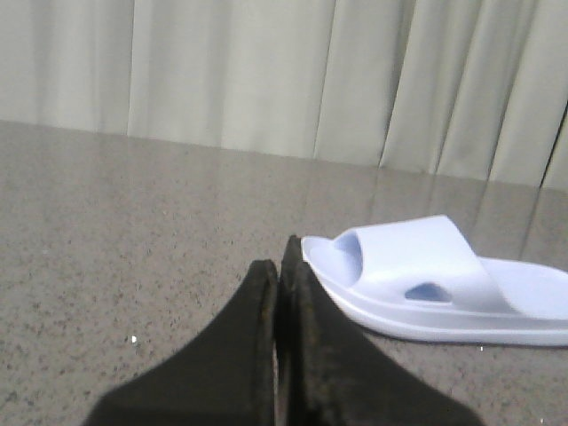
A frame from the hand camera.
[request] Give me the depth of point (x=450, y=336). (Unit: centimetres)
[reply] Point (x=450, y=336) sits about 29.4 centimetres away.
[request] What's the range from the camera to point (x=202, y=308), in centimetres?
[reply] Close to 29.7 centimetres.
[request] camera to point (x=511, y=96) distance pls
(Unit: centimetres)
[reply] Its depth is about 74.2 centimetres.
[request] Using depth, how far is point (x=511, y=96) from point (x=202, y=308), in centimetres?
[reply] Around 67.1 centimetres.
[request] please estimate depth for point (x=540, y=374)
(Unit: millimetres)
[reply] Around 278 millimetres.
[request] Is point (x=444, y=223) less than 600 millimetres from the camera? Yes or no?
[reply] Yes.
